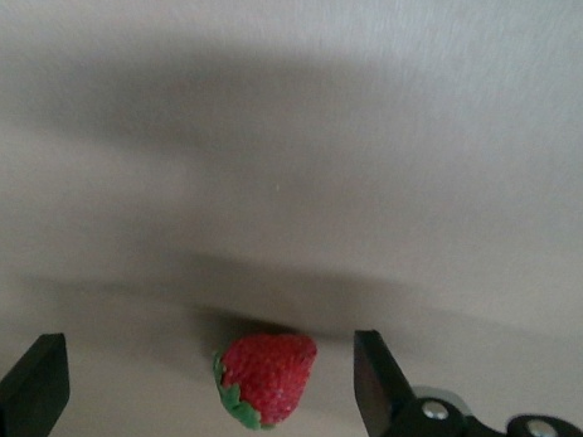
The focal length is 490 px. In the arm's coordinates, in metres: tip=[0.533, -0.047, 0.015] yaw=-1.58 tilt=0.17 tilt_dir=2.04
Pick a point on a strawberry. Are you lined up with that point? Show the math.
Strawberry: pixel (261, 372)
Going straight down, the gripper lands at: (224, 307)
Offset right in the picture ≈ 0.017 m
Offset up in the picture ≈ -0.012 m
Picture right, in the arm's axes = (cos(yaw), sin(yaw)) = (cos(-1.58), sin(-1.58)) = (-0.009, -1.000)
Picture up, in the arm's axes = (-sin(yaw), cos(yaw)) = (1.000, -0.009)
Move = offset right × picture right + offset up × picture up = 0.017 × (-0.009, -1.000) + (-0.012) × (1.000, -0.009) = (-0.012, -0.017) m
New position = tip + move = (0.533, -0.047) + (-0.012, -0.017) = (0.521, -0.064) m
Length of the move = √((-0.012)² + (-0.017)²) = 0.021 m
Lined up (within 0.02 m)? 0.021 ≥ 0.02, so no
